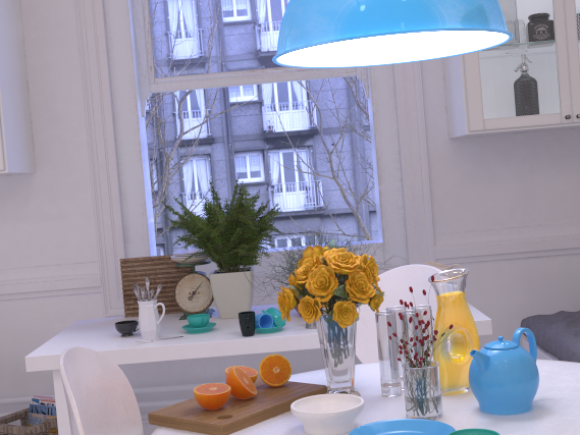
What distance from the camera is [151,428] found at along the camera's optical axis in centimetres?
395

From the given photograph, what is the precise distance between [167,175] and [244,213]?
2.02 metres

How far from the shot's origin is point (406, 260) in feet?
13.0

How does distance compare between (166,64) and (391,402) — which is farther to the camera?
(166,64)

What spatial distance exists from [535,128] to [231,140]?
3982mm

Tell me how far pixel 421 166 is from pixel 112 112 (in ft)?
4.46

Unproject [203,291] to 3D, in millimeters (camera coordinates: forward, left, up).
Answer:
(3476, 333, -286)

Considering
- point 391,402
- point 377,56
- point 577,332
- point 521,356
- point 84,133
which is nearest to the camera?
point 521,356

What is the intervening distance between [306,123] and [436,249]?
348 cm

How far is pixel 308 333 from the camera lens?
2932 mm

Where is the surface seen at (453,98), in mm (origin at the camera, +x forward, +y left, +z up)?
(3730, -672, 492)

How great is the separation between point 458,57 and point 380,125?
0.52m

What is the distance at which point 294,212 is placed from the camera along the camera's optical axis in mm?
7266

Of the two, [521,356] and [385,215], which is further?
[385,215]

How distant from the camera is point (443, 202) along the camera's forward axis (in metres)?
3.92

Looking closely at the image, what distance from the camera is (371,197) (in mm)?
7262

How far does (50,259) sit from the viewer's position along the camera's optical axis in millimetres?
3930

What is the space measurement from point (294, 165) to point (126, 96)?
3.40 metres

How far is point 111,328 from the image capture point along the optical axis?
133 inches

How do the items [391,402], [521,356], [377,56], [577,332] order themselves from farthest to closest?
[577,332], [377,56], [391,402], [521,356]

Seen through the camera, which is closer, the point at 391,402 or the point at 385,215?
the point at 391,402

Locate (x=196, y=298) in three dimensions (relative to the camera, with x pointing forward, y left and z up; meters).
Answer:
(3.47, 0.36, -0.31)

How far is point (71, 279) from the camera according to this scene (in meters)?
3.91
